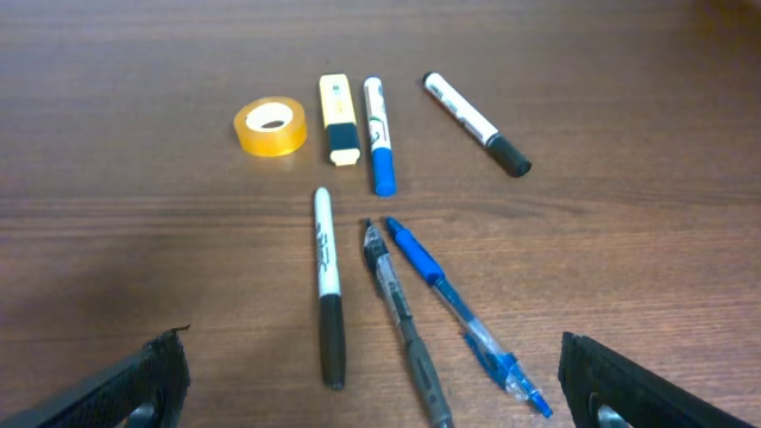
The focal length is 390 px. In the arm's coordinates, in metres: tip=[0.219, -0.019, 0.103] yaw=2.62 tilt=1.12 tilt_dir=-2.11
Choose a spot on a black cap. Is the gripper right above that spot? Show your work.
Black cap: pixel (501, 149)
Where the gripper would land: below the picture
Error right in the picture: about 0.096 m
Error up in the picture: about 0.194 m
Picture right, in the arm's axes = (cos(yaw), sin(yaw)) = (cos(2.62), sin(2.62)) = (-0.867, 0.498)
Picture up, in the arm's axes = (-sin(yaw), cos(yaw)) = (-0.498, -0.867)
Move = error right * picture right + error up * picture up = 0.096 * (-0.867, 0.498) + 0.194 * (-0.498, -0.867) = (-0.180, -0.120) m
New position = tip + move = (0.219, -0.019) + (-0.180, -0.120) = (0.039, -0.139) m
Distance to move = sqrt((-0.180)^2 + (-0.120)^2) = 0.216 m
Lined up (within 0.02 m)? 0.216 >= 0.02, so no
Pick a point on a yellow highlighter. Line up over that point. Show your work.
Yellow highlighter: pixel (339, 118)
Where the gripper would land: below the picture
Error right in the picture: about -0.029 m
Error up in the picture: about 0.222 m
Picture right, in the arm's axes = (cos(yaw), sin(yaw)) = (cos(2.62), sin(2.62)) = (-0.867, 0.498)
Picture up, in the arm's axes = (-sin(yaw), cos(yaw)) = (-0.498, -0.867)
Move = error right * picture right + error up * picture up = -0.029 * (-0.867, 0.498) + 0.222 * (-0.498, -0.867) = (-0.085, -0.207) m
New position = tip + move = (0.219, -0.019) + (-0.085, -0.207) = (0.134, -0.226) m
Distance to move = sqrt((-0.085)^2 + (-0.207)^2) = 0.224 m
Lined up before the move (within 0.02 m)? 0.224 >= 0.02, so no
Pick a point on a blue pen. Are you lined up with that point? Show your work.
Blue pen: pixel (501, 364)
Where the gripper would land: below the picture
Error right in the picture: about 0.065 m
Error up in the picture: about 0.033 m
Picture right, in the arm's axes = (cos(yaw), sin(yaw)) = (cos(2.62), sin(2.62)) = (-0.867, 0.498)
Picture up, in the arm's axes = (-sin(yaw), cos(yaw)) = (-0.498, -0.867)
Move = error right * picture right + error up * picture up = 0.065 * (-0.867, 0.498) + 0.033 * (-0.498, -0.867) = (-0.073, 0.004) m
New position = tip + move = (0.219, -0.019) + (-0.073, 0.004) = (0.146, -0.015) m
Distance to move = sqrt((-0.073)^2 + 0.004^2) = 0.073 m
Lined up (within 0.02 m)? 0.073 >= 0.02, so no
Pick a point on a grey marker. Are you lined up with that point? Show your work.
Grey marker: pixel (376, 251)
Where the gripper would land: below the picture
Error right in the picture: about 0.001 m
Error up in the picture: about 0.099 m
Picture right, in the arm's axes = (cos(yaw), sin(yaw)) = (cos(2.62), sin(2.62)) = (-0.867, 0.498)
Picture up, in the arm's axes = (-sin(yaw), cos(yaw)) = (-0.498, -0.867)
Move = error right * picture right + error up * picture up = 0.001 * (-0.867, 0.498) + 0.099 * (-0.498, -0.867) = (-0.050, -0.085) m
New position = tip + move = (0.219, -0.019) + (-0.050, -0.085) = (0.169, -0.104) m
Distance to move = sqrt((-0.050)^2 + (-0.085)^2) = 0.099 m
Lined up (within 0.02 m)? 0.099 >= 0.02, so no
